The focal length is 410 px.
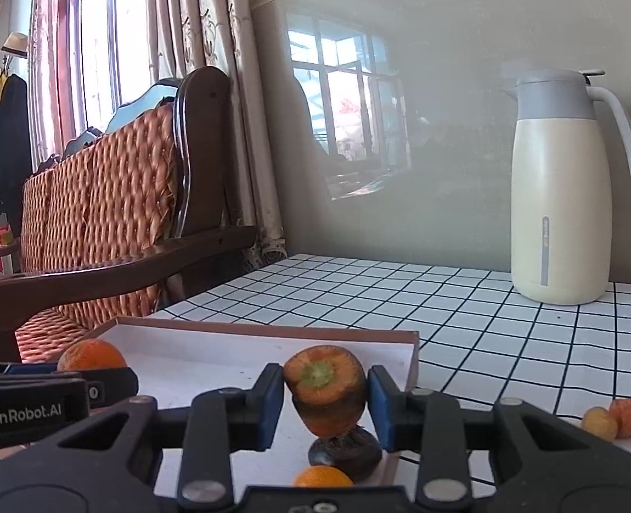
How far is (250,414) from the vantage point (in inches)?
3.69

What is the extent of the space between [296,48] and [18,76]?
2.169 meters

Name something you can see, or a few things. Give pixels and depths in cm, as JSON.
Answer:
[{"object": "yellowish fruit", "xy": [599, 424], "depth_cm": 19.9}, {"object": "carrot-like chunk", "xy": [326, 391], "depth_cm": 13.0}, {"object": "checked counter", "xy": [555, 344], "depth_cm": 34.4}, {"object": "small orange", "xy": [324, 477], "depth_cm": 19.5}, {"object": "wooden sofa", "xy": [105, 212], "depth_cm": 94.3}, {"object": "cream jug", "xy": [558, 190], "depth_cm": 39.7}]

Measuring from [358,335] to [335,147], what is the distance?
495 mm

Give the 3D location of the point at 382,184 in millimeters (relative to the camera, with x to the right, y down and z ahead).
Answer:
(117, -128, 708)

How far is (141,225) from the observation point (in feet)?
2.649

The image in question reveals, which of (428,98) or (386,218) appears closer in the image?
(428,98)

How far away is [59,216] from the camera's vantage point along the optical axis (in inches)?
48.71

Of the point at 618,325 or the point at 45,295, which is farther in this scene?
the point at 45,295

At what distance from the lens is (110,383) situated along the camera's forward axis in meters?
0.176

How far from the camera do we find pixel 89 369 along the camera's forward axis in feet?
0.549

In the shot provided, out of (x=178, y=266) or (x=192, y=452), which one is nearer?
(x=192, y=452)

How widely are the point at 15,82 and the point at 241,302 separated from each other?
92.77 inches

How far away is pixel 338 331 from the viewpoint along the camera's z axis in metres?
0.343

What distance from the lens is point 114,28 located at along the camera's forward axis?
4.483 feet

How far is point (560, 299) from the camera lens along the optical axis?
0.417 metres

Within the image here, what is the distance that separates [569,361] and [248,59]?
0.773 metres

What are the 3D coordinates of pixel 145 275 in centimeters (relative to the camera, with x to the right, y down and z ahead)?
(-27.5, 2.9, 62.5)
